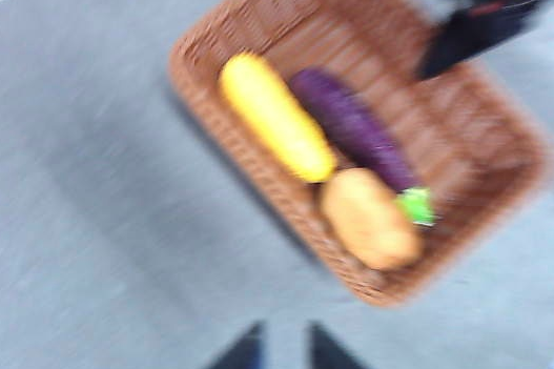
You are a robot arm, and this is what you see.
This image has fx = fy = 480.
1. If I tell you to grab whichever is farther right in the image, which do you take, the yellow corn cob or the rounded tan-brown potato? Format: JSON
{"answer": "the rounded tan-brown potato"}
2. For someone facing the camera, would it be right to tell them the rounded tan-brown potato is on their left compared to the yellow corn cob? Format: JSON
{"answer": "yes"}
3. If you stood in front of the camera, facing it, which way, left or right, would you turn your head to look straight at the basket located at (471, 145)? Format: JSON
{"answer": "left"}
